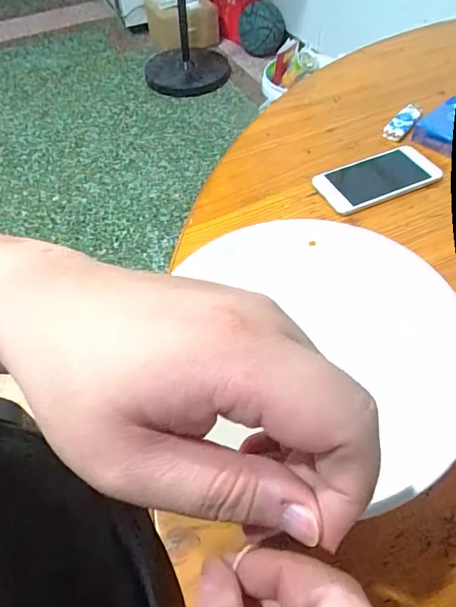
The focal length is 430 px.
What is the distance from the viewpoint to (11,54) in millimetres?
2375

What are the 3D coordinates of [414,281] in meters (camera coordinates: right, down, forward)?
(0.097, -0.011, 0.224)

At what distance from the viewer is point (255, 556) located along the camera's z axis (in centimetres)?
16.8

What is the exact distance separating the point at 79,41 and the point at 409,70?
2.222 metres

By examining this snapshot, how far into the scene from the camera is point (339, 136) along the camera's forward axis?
0.527 m

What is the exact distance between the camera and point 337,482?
0.127 m

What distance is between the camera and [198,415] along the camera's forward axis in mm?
122

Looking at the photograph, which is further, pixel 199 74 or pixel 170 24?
pixel 170 24

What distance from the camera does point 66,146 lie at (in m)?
1.850

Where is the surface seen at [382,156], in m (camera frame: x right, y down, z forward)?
(0.176, -0.167, 0.491)

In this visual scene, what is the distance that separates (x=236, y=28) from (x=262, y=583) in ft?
7.960

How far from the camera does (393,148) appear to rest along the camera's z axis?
50.3cm

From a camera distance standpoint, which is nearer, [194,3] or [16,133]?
[16,133]

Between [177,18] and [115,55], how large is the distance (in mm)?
386

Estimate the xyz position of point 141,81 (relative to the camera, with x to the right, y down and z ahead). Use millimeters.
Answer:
(-406, -1043, 2026)

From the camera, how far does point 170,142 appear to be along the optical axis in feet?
6.002

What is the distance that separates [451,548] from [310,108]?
0.497 meters

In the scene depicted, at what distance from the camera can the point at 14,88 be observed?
2134 mm

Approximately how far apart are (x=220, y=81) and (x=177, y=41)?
52.9 cm

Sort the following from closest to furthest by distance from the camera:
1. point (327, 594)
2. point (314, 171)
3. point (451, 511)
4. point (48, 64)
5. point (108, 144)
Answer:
point (327, 594)
point (451, 511)
point (314, 171)
point (108, 144)
point (48, 64)

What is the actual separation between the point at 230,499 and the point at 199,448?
0.018m

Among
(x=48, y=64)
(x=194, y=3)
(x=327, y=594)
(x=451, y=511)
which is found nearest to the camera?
(x=327, y=594)

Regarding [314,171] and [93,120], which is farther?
[93,120]
